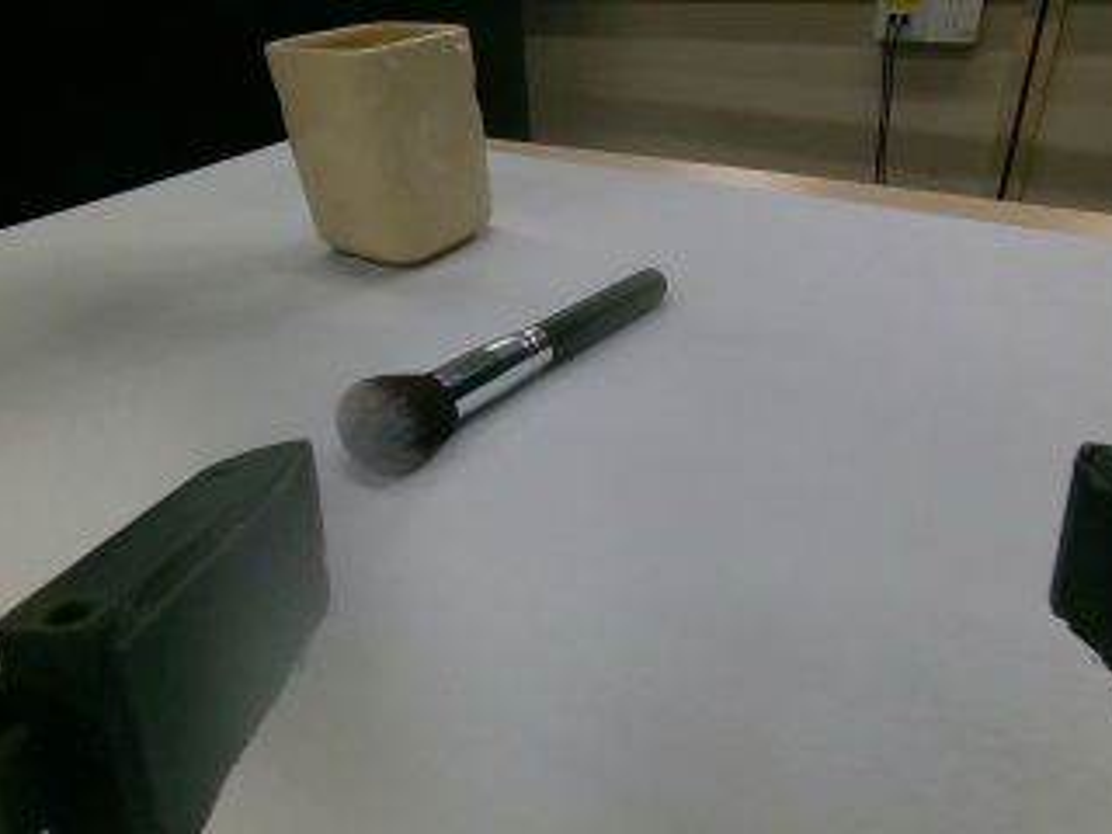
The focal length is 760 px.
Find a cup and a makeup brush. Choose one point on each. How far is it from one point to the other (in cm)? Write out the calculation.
Cup: pixel (377, 78), depth ≈ 34.7 cm
Makeup brush: pixel (401, 411), depth ≈ 25.1 cm
Gap across the image ≈ 16.0 cm
Depth gap = 34.7 - 25.1 = 9.6 cm
Straight-line distance = √(gap across the image² + depth gap²) = √(16.0² + 9.6²) = 18.7 cm
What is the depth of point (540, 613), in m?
0.204
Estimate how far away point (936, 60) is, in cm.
131.8
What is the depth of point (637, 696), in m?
0.181
